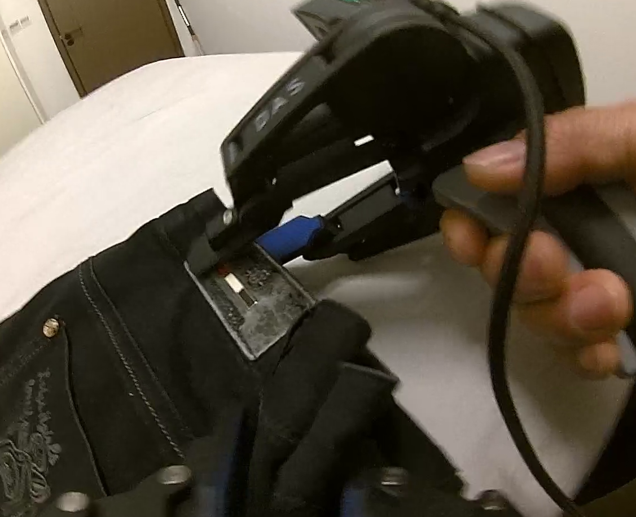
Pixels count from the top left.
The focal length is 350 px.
**What is the distance between the camera and the spot at (211,97)?**
19.6 inches

**the white bed at (66,177) further from lens than the grey waistband label at (259,302)
True or false?**
true

**Between the spot at (407,503) and the spot at (285,102), which is at greater depth?**
the spot at (285,102)

**Given the spot at (474,302) and the spot at (164,89), return the one farther from the camera.**
the spot at (164,89)

**I want to know how far the spot at (460,146) is from the white bed at (66,177).**
20.3 inches

**Need the closer of the spot at (460,146) and the spot at (445,53) to the camera.**
the spot at (445,53)

